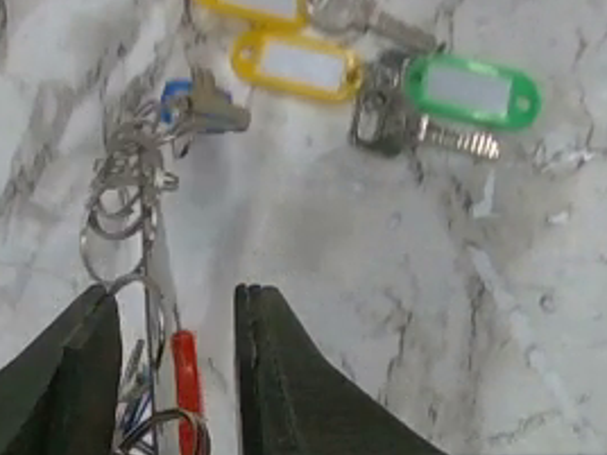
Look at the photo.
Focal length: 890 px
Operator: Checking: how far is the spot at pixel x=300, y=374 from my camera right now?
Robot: 10.4 centimetres.
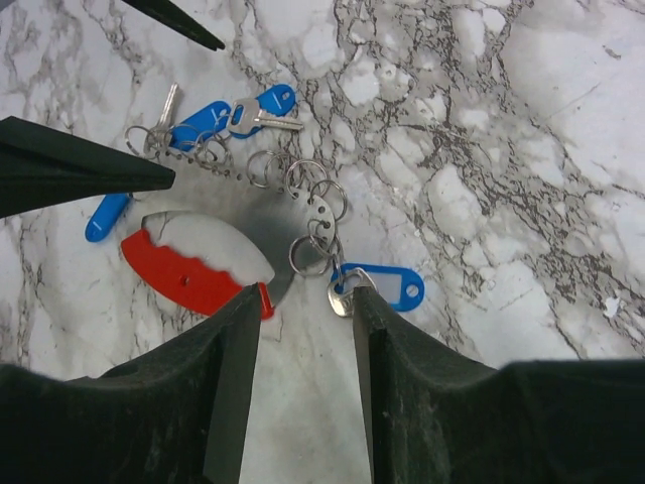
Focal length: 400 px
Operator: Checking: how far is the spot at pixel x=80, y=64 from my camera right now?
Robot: 32.0 centimetres.
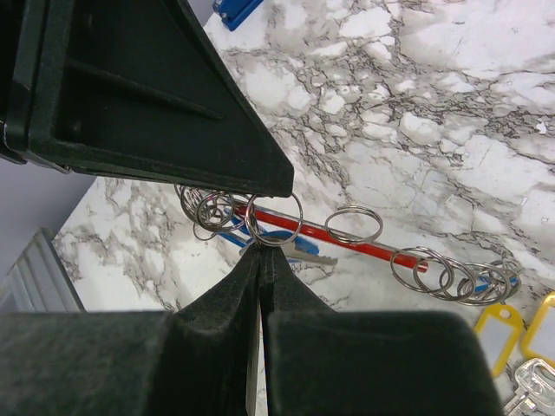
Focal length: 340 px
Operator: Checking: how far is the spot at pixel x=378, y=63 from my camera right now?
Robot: 32.9 centimetres.
